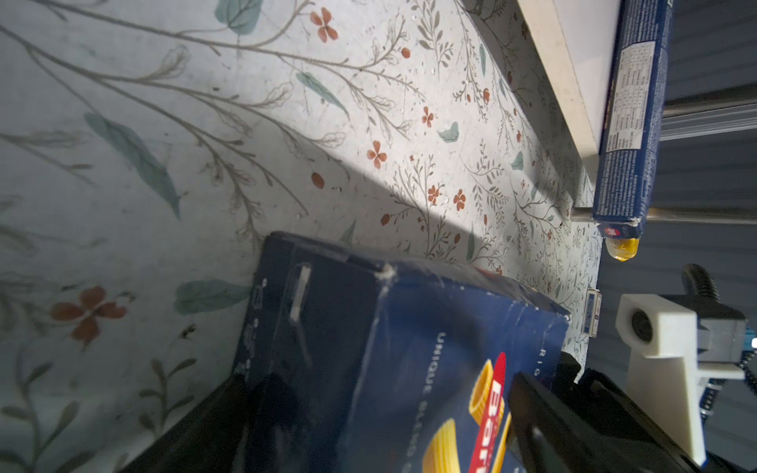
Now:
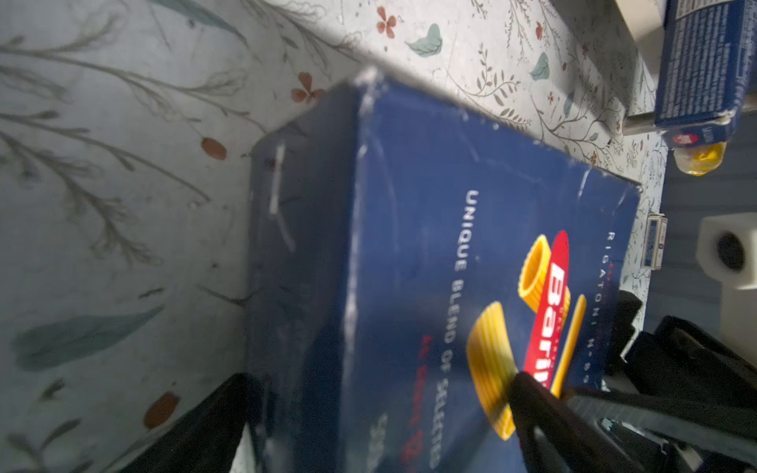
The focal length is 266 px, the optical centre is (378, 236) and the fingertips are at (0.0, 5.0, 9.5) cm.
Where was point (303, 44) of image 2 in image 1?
[379, 123]
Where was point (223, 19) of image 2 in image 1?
[339, 100]
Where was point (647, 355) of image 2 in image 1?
[574, 399]
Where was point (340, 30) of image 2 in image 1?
[400, 117]
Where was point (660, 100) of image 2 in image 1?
[596, 202]
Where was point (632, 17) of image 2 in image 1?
[579, 144]
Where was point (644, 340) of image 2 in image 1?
[573, 390]
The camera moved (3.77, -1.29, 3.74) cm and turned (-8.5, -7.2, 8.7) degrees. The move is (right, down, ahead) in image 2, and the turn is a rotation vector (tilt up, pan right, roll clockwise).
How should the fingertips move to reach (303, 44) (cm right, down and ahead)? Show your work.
In image 1: (379, 123)
Lens distortion: small
Without the rotation = (379, 123) rotated by (8.5, 7.2, -8.7) degrees = (392, 71)
Disparity in x = 392 - 303 = 89 px
Pixels from centre = 392 - 378 = 14 px
Depth = (focal length * move right - pixels from centre * move ahead) / disparity = (266 * 3.77 - 14 * 3.74) / 89 = (1002.82 - 52.36) / 89 = 950.46 / 89 = 10.7 cm
Right of the camera ≈ -3.0 cm
Down from the camera ≈ -7.2 cm
From the fingertips = (right, down, depth) - fingertips = (-3.0, -7.2, 10.7) - (0.0, 5.0, 9.5) = (-3.0, -12.2, 1.2) cm
Between the fingers? no
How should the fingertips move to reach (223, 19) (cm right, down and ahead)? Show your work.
In image 1: (339, 100)
Lens distortion: small
Without the rotation = (339, 100) rotated by (8.5, 7.2, -8.7) degrees = (346, 54)
Disparity in x = 346 - 223 = 123 px
Pixels from centre = 346 - 378 = -32 px
Depth = (focal length * move right - pixels from centre * move ahead) / disparity = (266 * 3.77 - (-32) * 3.74) / 123 = (1002.82 - (-119.68)) / 123 = 1122.5 / 123 = 9.1 cm
Right of the camera ≈ -5.3 cm
Down from the camera ≈ -7.0 cm
From the fingertips = (right, down, depth) - fingertips = (-5.3, -7.0, 9.1) - (0.0, 5.0, 9.5) = (-5.3, -12.0, -0.4) cm
Between the fingers? no
